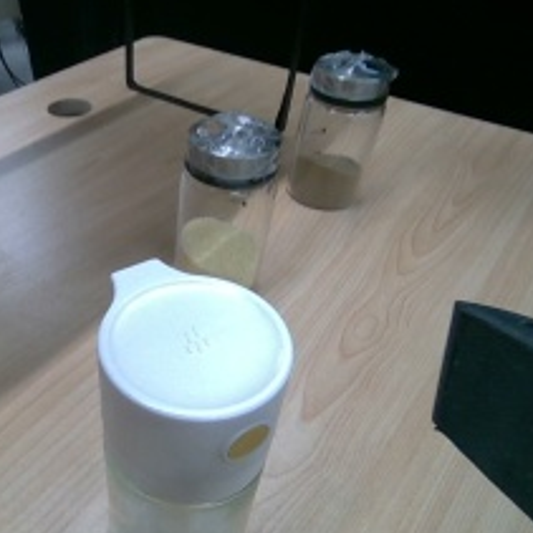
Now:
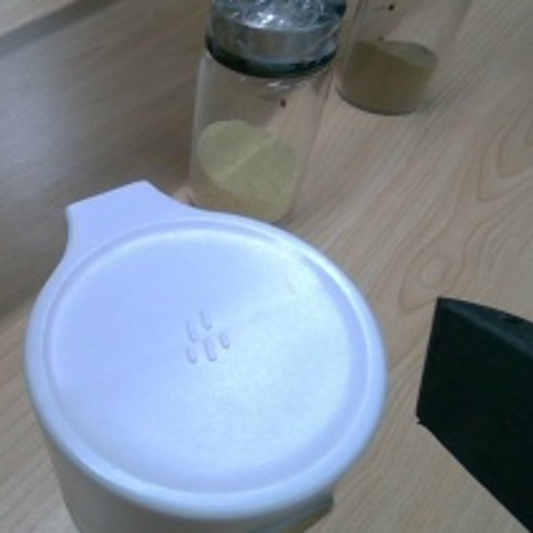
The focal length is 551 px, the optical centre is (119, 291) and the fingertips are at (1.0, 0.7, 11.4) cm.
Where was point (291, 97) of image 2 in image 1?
[250, 199]
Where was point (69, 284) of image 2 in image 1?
[119, 314]
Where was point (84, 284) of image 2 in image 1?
[127, 314]
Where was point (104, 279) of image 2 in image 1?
[138, 311]
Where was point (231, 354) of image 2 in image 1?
[210, 348]
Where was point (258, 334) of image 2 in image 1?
[224, 338]
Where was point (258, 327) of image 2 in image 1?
[224, 334]
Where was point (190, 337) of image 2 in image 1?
[187, 340]
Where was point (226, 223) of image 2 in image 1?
[207, 281]
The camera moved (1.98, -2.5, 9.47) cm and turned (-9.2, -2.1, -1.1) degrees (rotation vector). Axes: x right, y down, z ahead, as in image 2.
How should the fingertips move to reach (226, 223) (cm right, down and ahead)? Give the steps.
Match in image 1: (207, 281)
Lens distortion: small
Without the rotation = (207, 281) rotated by (9.2, 2.1, 1.1) degrees = (230, 193)
Parallax in y = 193 - 223 = -30 px
Pixels from centre = 193 - 291 = -98 px
Depth = (focal length · move down - pixels from centre · move ahead) / parallax = (551 · (-2.5) - (-98) · 9.47) / (-30) = (-1377.5 - (-928.06)) / (-30) = -449.44 / (-30) = 15.0 cm
Right of the camera = (x - centre x) · depth / focal length = (226 - 119) · 15.0 / 551 = 2.9 cm
Down from the camera = (y - centre y) · depth / focal length = (223 - 291) · 15.0 / 551 = -1.9 cm
Offset = (right, down, depth) - fingertips = (2.9, -1.9, 15.0) - (1.0, 0.7, 11.4) = (1.9, -2.6, 3.6) cm
Would the fingertips close on that exact spot? no
